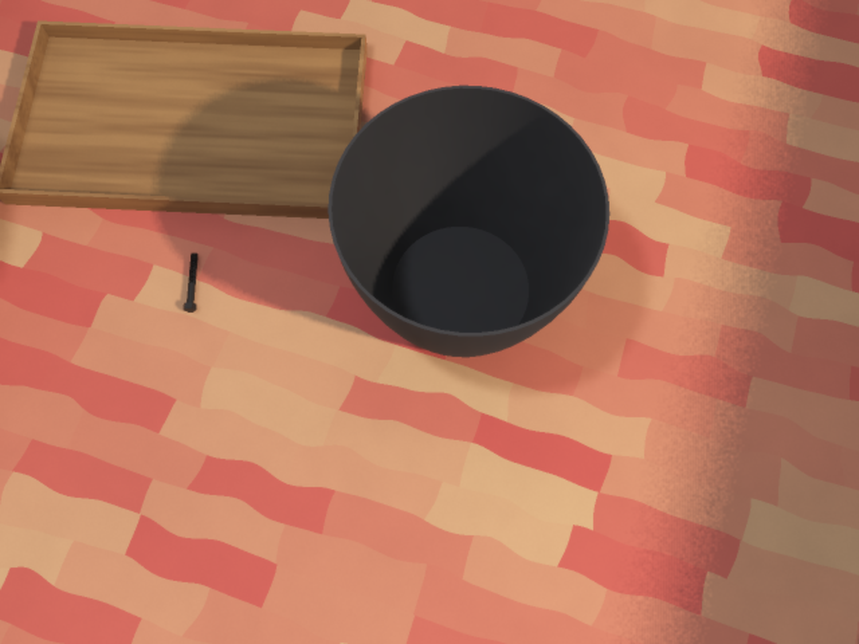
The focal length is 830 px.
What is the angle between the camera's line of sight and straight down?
20°
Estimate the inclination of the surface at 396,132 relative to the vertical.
7°
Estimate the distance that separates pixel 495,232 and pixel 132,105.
0.171 metres
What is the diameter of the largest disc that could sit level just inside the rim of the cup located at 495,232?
0.089 metres
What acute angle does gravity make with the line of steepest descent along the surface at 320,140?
90°
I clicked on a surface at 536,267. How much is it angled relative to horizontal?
70°
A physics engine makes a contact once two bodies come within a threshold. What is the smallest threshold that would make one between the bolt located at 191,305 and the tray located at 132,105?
0.020 metres
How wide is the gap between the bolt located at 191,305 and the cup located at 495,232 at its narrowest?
0.073 metres
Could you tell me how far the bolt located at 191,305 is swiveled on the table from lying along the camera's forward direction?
1°
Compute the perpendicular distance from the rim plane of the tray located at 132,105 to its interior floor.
0.009 metres
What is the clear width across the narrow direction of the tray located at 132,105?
0.083 metres
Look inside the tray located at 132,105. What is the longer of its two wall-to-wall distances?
0.143 metres
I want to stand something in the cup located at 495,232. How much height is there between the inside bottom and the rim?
0.072 metres
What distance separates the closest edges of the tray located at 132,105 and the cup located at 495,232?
0.022 metres
